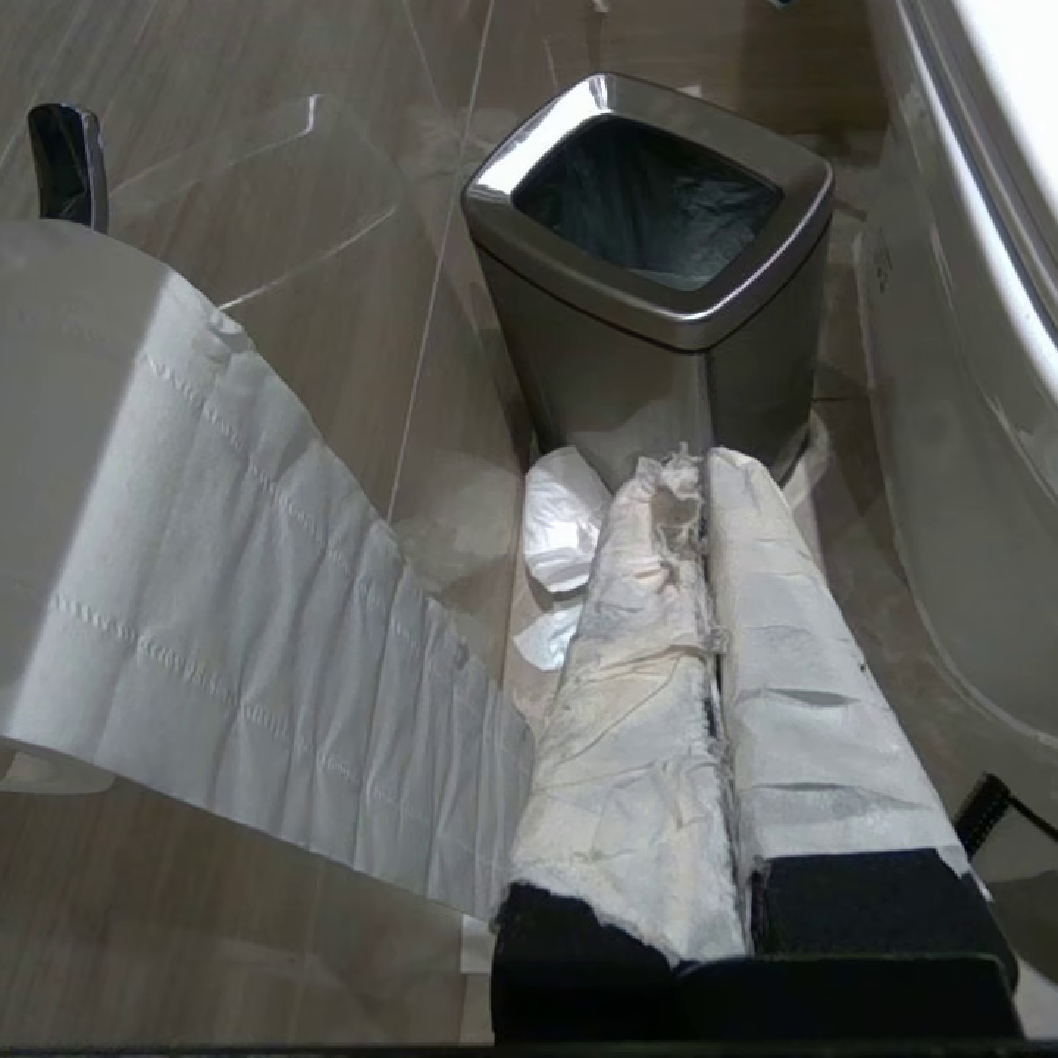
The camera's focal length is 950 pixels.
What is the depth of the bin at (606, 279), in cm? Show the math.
Physical span: about 24.0 cm
Edges: (482, 267), (820, 301)
Apparent span = sqrt((820 - 482)^2 + (301 - 267)^2) = 340 px
Depth = focal length * physical span / apparent span = 950 * 24.0 / 340 = 67.1 cm
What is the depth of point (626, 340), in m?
0.628
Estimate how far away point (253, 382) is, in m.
0.227
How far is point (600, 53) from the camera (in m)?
1.016
